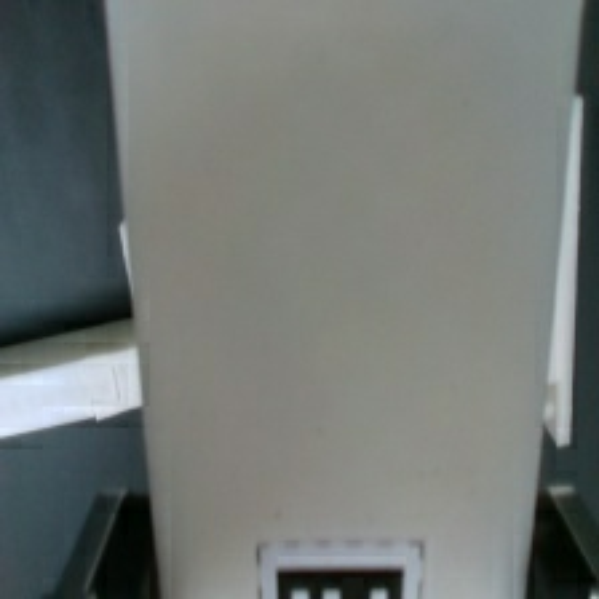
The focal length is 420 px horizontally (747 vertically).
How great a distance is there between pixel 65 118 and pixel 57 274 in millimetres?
53

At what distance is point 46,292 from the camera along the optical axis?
0.256 meters

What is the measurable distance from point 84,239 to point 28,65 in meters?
0.059

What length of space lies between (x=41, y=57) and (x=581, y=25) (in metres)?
0.293

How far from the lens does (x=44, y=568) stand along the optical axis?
0.293 meters

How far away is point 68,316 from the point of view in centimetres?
25.9

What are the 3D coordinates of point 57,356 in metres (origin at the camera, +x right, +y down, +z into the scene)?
(-0.146, 0.021, 0.252)

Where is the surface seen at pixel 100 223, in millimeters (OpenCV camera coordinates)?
(-119, -24, 248)

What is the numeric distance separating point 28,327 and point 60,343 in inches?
0.87

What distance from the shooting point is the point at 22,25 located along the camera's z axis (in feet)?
0.743

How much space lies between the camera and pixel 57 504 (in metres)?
0.283

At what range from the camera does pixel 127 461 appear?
0.907 feet

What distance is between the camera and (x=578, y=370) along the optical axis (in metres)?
0.269

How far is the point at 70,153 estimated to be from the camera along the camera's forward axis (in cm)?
24.0

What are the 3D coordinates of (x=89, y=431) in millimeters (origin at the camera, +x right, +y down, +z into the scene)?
(-138, 50, 272)

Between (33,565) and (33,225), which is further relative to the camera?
(33,565)

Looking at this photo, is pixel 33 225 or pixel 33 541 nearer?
pixel 33 225

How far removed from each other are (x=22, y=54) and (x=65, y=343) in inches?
3.71

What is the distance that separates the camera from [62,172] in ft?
0.794

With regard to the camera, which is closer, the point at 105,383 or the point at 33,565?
the point at 105,383

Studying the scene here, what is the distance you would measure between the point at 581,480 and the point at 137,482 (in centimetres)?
29.6
